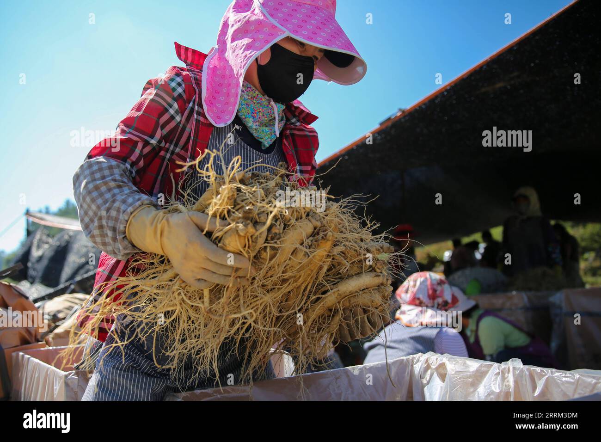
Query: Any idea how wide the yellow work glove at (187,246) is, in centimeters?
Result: About 9.9 cm, judging by the image.
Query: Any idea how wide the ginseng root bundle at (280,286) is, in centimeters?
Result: About 54.3 cm, judging by the image.
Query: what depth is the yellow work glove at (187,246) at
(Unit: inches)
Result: 32.7 in.
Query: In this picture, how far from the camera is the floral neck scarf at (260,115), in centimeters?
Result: Around 114.9 cm.
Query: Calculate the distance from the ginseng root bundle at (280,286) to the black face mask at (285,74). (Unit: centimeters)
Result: About 46.4 cm apart.
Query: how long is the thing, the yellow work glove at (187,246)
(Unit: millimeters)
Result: About 207 mm.
